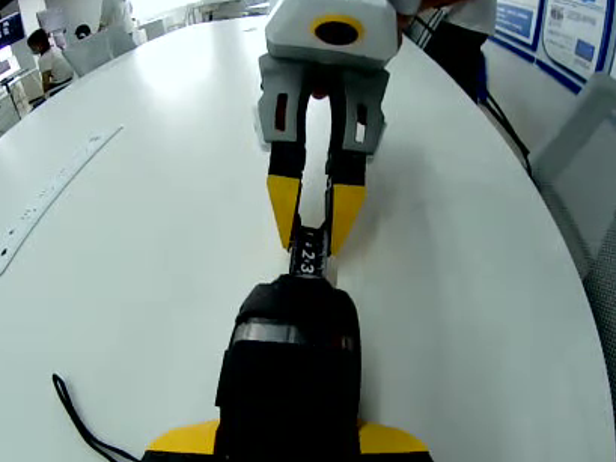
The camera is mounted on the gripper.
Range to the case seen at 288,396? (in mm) Roughly 85 millimetres from the viewpoint.
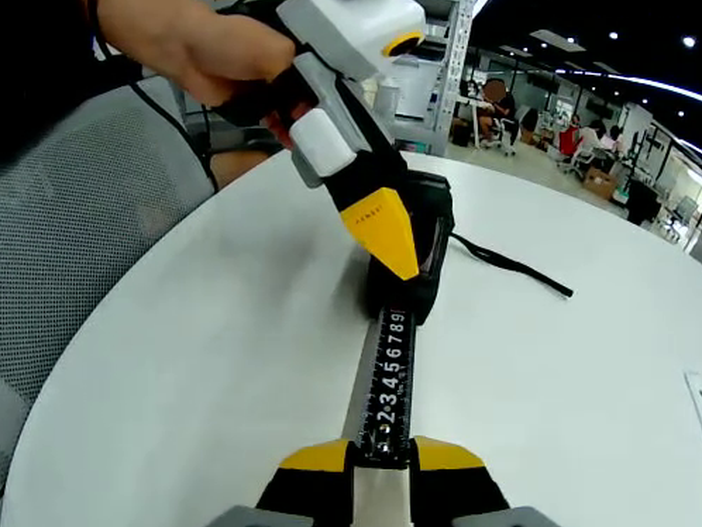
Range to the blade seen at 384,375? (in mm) Roughly 135 millimetres from the viewpoint.
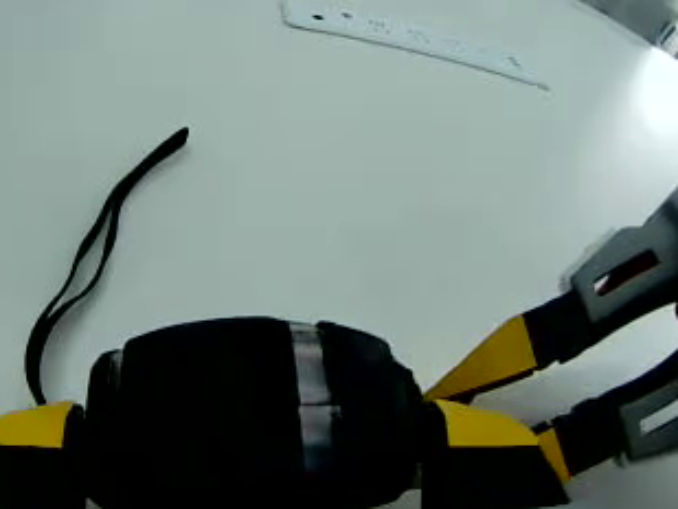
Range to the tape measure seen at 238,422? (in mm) Roughly 78 millimetres from the viewpoint.
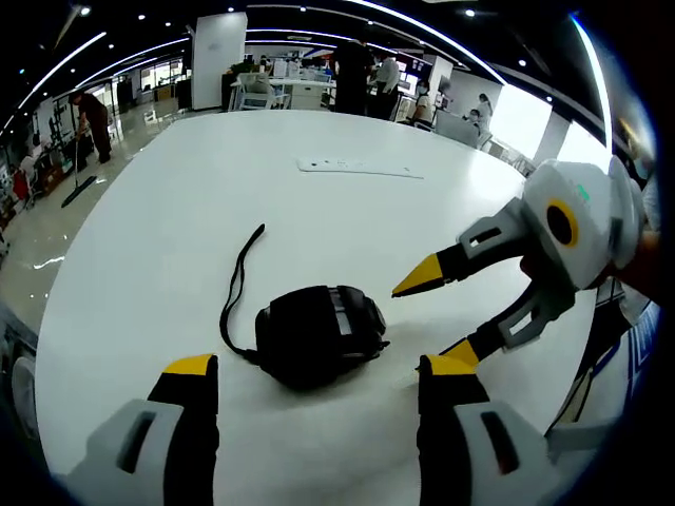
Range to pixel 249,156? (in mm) Roughly 407 millimetres from the viewpoint.
